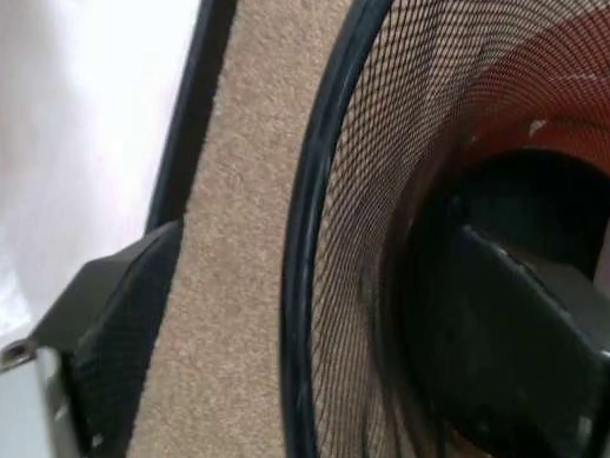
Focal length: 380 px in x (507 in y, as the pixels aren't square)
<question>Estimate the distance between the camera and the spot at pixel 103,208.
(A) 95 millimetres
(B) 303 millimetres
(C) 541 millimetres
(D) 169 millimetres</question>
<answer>B</answer>
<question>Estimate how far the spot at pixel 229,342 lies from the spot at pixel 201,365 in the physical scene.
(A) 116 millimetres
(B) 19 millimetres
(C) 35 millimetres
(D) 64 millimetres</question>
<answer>C</answer>
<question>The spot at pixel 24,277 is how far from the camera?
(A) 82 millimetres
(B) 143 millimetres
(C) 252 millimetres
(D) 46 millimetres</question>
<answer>C</answer>
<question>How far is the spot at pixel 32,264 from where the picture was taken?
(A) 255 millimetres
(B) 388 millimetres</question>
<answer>A</answer>
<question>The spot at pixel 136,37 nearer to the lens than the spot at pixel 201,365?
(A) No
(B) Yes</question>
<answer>B</answer>
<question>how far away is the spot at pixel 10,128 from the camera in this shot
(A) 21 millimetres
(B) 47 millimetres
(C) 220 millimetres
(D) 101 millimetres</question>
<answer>C</answer>
